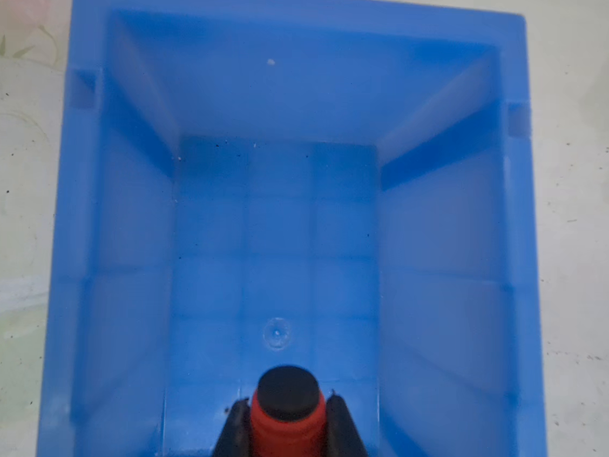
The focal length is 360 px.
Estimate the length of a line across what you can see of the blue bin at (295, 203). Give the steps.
Actual size ≈ 14.9 cm
Edge pixels: (53, 260), (535, 260)
Size in the image = 535 − 53 = 482 px
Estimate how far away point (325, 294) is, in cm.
22.0
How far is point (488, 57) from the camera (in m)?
0.130
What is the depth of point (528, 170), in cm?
12.3
